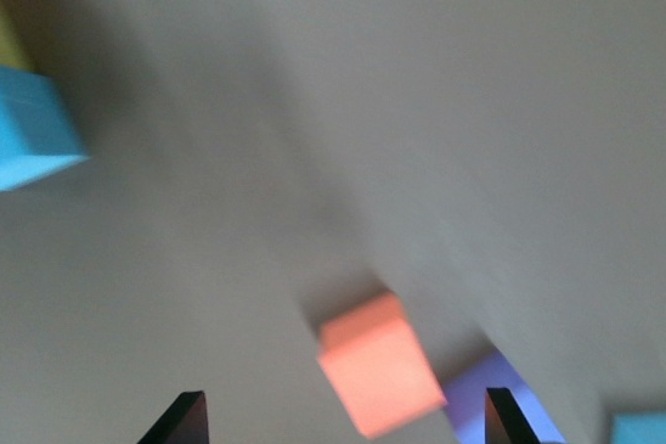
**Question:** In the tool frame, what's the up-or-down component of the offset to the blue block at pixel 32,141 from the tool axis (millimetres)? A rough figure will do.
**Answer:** up 96

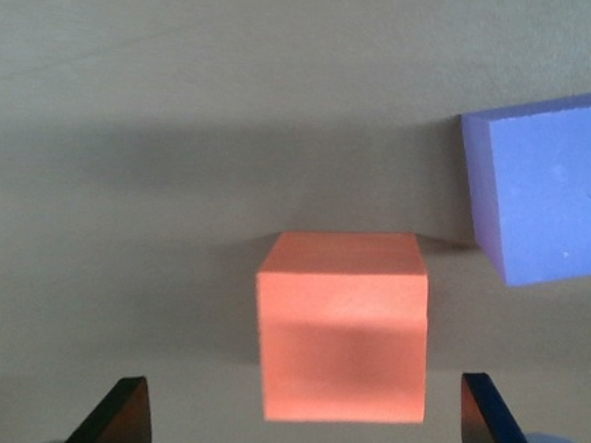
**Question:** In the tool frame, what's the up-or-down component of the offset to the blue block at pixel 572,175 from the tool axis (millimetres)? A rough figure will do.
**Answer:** up 63

